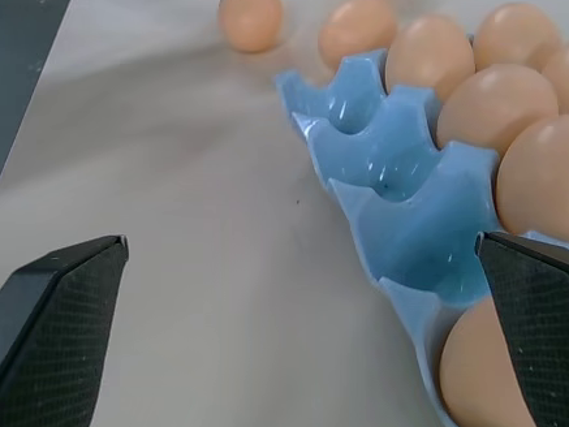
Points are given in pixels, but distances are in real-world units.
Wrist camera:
The distance of the point at [453, 309] from the point at [116, 168] is about 17 centimetres.
The distance from the camera to the point at [134, 164] comes out to 25 centimetres.
Out of the point at [453, 309] and the point at [116, 168], closest to the camera is the point at [453, 309].
Measured from the camera, the point at [402, 253] is 18 centimetres away.
The actual distance between the point at [402, 253] and the point at [134, 164] is close to 14 centimetres.
